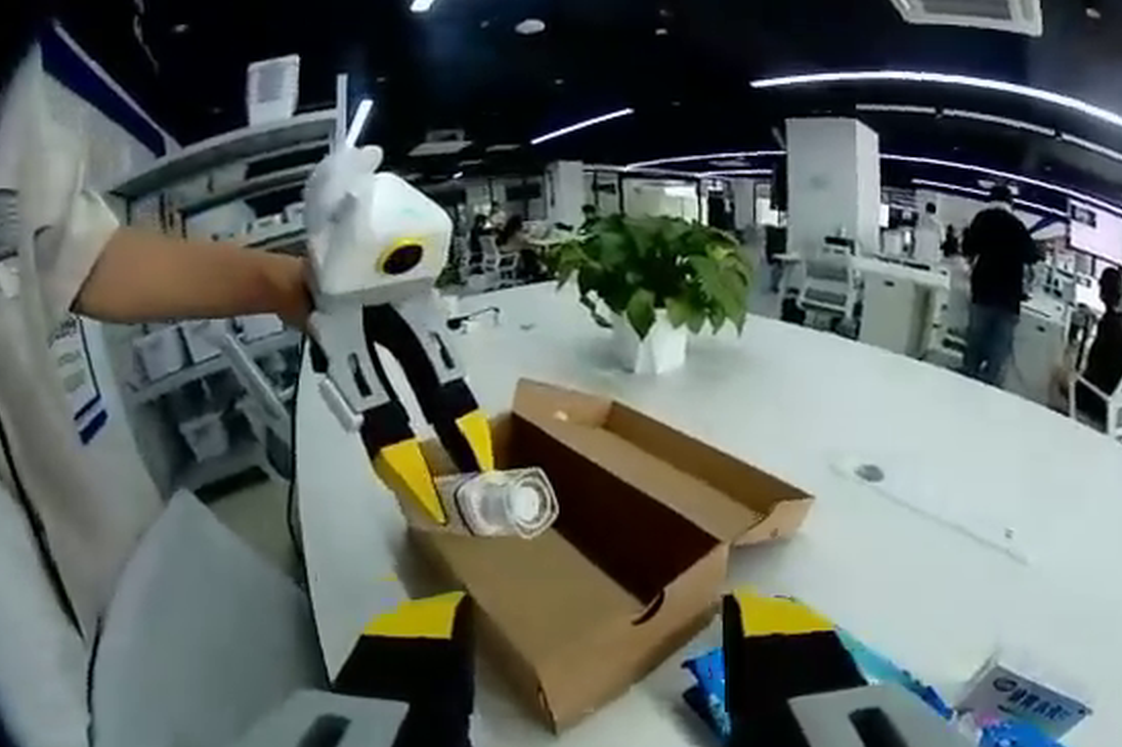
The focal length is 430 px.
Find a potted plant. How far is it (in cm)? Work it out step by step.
Location: (668, 275)
Opposite edges: (620, 215), (686, 331)
Span in pixels = sqrt((686 - 620)**2 + (331 - 215)**2) = 133 px
Real span ~ 22.0 cm
Depth = focal length * real span / span in pixels = 430 * 22.0 / 133 = 71.1 cm
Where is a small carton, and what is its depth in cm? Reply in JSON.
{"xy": [586, 602], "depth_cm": 33.3}
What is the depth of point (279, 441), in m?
1.062
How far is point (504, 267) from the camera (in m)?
5.986
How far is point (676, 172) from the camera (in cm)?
574.6
